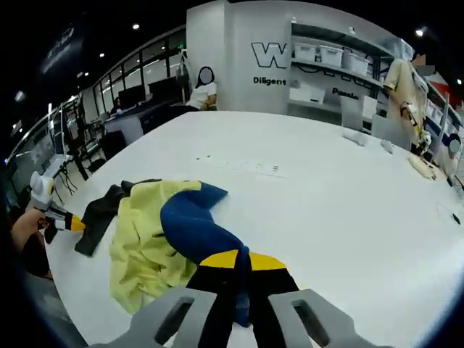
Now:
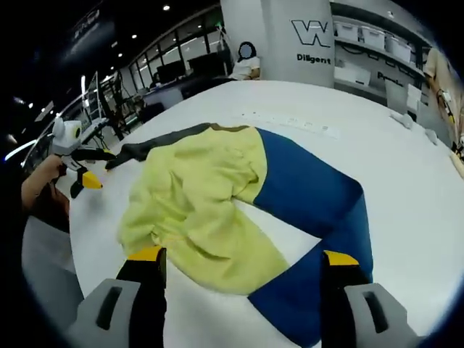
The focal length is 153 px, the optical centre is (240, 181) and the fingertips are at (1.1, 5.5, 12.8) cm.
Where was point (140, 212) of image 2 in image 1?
[125, 270]
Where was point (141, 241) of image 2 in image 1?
[133, 293]
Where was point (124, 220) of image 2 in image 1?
[113, 277]
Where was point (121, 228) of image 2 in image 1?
[112, 285]
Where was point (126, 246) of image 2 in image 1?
[124, 301]
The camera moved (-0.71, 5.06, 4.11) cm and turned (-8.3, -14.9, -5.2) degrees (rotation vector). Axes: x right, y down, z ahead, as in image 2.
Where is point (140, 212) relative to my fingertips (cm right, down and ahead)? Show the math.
In image 1: (125, 270)
Lens distortion: too large to triangulate
Depth ≈ 15.6 cm
Right of the camera ≈ -12.2 cm
Down from the camera ≈ 3.8 cm
Offset = (right, down, depth) - fingertips = (-12.2, 3.8, 15.6) - (1.1, 5.5, 12.8) = (-13.3, -1.7, 2.8) cm
Between the fingers? no
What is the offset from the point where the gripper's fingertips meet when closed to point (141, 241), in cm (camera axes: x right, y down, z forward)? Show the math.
In image 1: (133, 293)
Lens distortion: too large to triangulate
Depth ≈ 15.1 cm
Right of the camera ≈ -12.2 cm
Down from the camera ≈ 7.4 cm
Offset = (right, down, depth) - fingertips = (-12.2, 7.4, 15.1) - (1.1, 5.5, 12.8) = (-13.3, 1.9, 2.3) cm
Between the fingers? no
